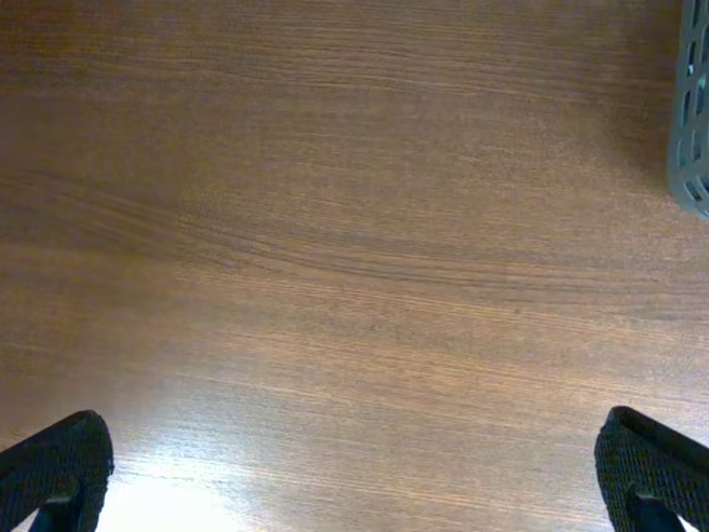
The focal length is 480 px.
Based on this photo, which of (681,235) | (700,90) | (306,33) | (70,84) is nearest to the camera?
(700,90)

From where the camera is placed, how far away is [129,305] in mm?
447

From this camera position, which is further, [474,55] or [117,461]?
[117,461]

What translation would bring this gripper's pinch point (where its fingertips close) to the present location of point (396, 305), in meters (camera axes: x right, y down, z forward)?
(0.034, -0.001, 0.314)

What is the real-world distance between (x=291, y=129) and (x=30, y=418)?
368mm

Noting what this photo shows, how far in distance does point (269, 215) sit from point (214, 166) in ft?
0.227

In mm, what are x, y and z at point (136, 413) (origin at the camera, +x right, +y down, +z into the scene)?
(-199, 135, 442)

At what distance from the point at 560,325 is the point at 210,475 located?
330 millimetres

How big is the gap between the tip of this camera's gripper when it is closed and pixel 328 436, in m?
0.339

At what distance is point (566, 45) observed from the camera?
1.297 ft

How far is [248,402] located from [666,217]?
0.384m

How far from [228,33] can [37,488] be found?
0.450 m

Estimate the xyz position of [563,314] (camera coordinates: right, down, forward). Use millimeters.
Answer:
(172, 39, 388)

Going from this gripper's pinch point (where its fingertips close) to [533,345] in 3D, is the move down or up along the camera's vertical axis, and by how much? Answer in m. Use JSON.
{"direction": "down", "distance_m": 0.031}

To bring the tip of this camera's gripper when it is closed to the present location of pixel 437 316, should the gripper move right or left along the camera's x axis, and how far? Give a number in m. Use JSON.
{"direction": "right", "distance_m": 0.069}

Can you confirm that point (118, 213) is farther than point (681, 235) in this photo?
Yes

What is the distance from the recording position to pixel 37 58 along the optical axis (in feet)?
1.552

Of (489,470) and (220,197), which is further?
(220,197)

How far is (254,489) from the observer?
42.2 cm

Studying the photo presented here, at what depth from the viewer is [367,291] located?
0.414m

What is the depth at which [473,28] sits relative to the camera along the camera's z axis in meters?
0.408

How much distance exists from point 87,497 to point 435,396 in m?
0.342

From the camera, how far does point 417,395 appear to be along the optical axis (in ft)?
1.323

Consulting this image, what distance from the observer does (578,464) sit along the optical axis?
15.02 inches

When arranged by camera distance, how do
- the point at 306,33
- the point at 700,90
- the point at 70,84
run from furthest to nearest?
the point at 70,84 > the point at 306,33 > the point at 700,90

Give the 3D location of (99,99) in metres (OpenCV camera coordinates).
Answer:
(-0.243, -0.158, 0.461)

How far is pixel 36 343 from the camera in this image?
460mm
